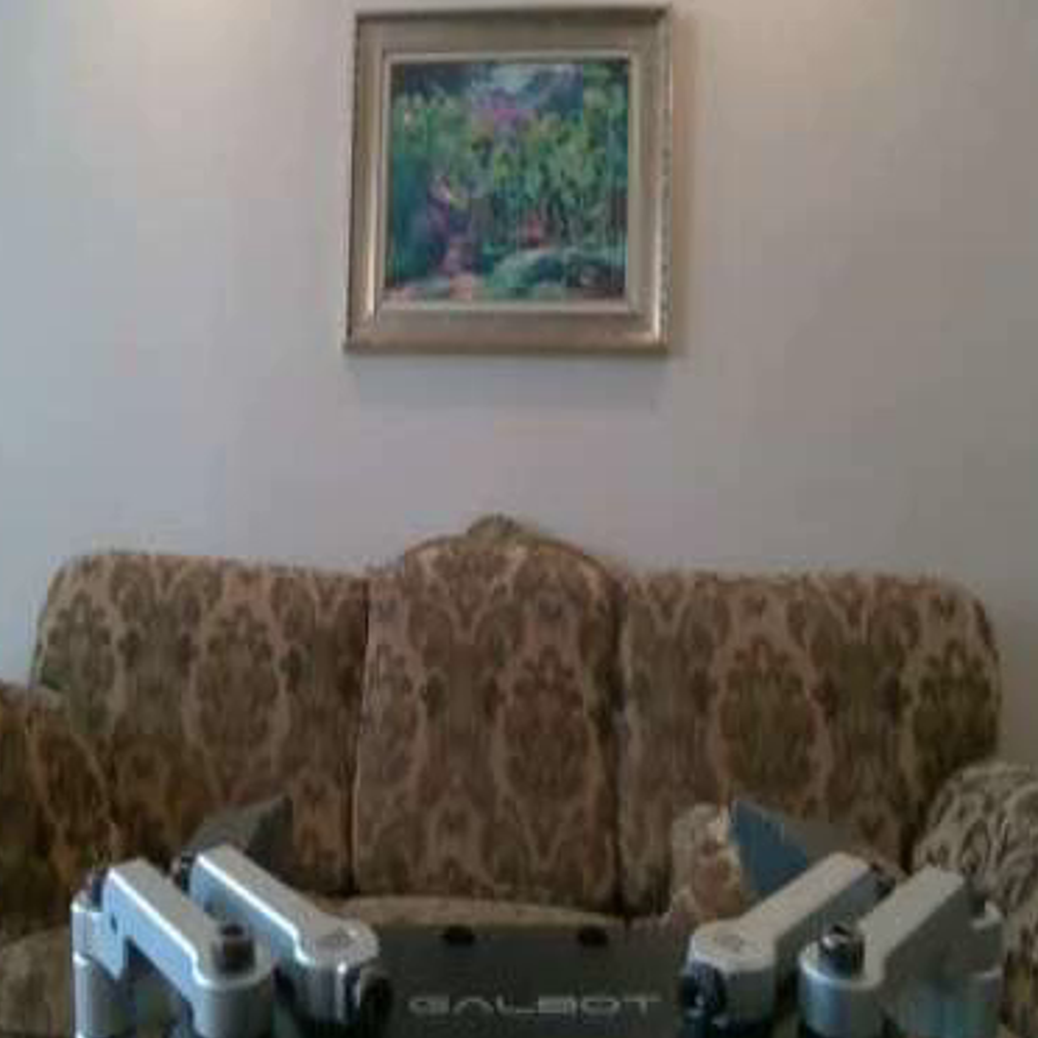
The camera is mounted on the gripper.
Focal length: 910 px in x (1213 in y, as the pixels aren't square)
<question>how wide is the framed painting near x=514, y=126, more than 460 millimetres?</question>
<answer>Yes</answer>
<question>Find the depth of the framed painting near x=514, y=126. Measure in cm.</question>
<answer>227.4 centimetres</answer>
